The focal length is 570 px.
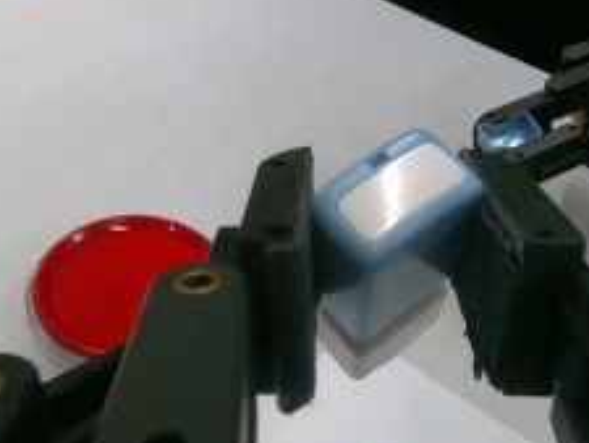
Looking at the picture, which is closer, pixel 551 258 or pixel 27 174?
pixel 551 258

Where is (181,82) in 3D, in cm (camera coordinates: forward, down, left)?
(37.6, -8.8, 7.1)

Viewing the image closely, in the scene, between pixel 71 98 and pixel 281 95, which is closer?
pixel 71 98

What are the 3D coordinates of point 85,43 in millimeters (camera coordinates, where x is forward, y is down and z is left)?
(389, -115, 135)

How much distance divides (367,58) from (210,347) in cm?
41.3

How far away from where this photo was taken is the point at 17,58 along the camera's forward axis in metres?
0.361

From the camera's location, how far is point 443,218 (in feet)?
0.293

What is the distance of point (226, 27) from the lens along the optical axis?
44.1 cm

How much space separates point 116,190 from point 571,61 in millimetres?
232

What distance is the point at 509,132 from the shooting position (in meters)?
0.247

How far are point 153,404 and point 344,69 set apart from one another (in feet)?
1.300

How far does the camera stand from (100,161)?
30.8cm

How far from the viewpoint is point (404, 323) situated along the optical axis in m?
0.105

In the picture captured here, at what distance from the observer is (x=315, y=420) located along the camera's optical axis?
0.217 meters

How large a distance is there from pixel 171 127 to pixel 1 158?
89 mm

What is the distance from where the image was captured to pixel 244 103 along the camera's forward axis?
371 millimetres

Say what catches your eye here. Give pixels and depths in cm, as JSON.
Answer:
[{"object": "light-blue stamp block", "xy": [393, 234], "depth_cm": 8.7}]

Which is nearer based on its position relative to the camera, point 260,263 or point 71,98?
point 260,263
